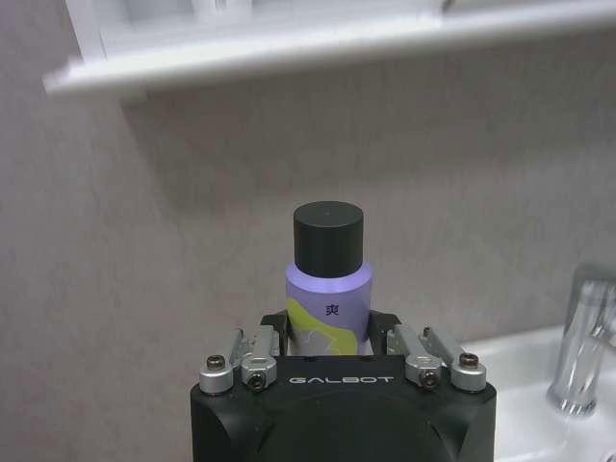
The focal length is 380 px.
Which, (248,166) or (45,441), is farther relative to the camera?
(45,441)

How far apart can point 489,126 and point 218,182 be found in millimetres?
312

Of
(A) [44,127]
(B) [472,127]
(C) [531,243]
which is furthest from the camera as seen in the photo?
(C) [531,243]

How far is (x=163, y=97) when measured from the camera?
1.249ft

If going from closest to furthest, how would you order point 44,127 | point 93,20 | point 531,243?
1. point 93,20
2. point 44,127
3. point 531,243

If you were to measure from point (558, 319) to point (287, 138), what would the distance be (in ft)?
1.484

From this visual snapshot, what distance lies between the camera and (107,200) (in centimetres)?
40.8

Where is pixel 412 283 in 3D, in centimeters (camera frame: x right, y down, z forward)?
(12.9, 6.1, 48.1)

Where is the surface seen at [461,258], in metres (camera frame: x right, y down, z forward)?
(0.191, 0.029, 0.479)

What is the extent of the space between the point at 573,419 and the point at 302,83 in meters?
0.507

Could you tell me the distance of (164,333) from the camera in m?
0.466

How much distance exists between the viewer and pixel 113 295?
1.455 feet

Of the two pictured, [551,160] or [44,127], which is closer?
[44,127]

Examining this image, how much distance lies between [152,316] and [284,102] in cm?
29.7

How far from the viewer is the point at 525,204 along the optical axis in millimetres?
466

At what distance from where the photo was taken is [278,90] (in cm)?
39.0

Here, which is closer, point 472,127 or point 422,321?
point 472,127

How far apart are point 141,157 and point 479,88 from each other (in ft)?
1.229

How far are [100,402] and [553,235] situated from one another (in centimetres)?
63.3

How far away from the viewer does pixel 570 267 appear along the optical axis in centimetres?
50.6

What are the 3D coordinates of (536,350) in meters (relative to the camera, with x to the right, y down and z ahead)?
(0.303, 0.155, 0.503)

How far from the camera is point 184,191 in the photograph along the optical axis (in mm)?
413

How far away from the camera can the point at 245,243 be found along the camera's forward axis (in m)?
0.440
